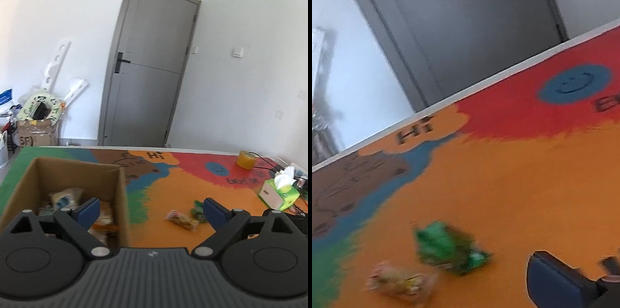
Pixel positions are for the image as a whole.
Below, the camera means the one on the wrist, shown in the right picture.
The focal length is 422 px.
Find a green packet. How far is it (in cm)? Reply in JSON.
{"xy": [448, 245], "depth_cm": 29.2}
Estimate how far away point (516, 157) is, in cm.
41.4
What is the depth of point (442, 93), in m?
2.101
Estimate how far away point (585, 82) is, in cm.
46.6
